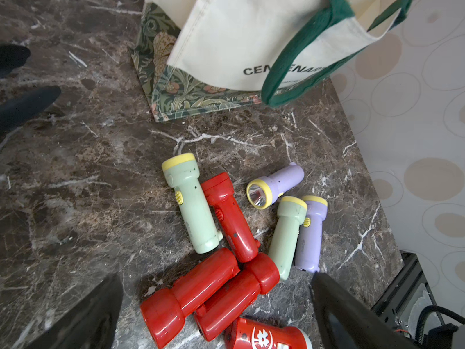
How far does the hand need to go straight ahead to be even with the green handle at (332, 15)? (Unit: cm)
11.0 cm
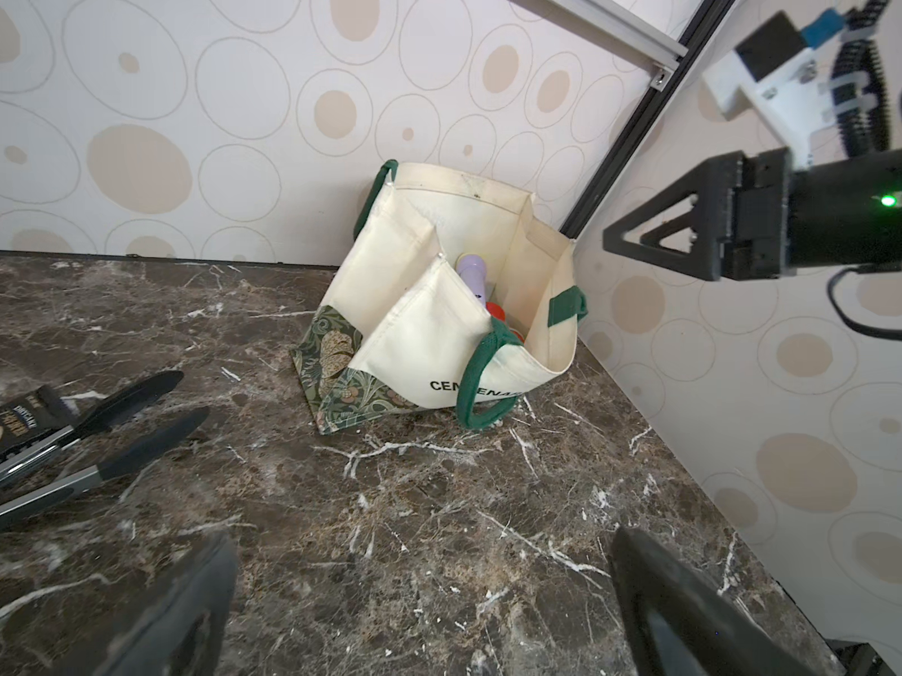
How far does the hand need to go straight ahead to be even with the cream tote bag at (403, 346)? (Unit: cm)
25.4 cm
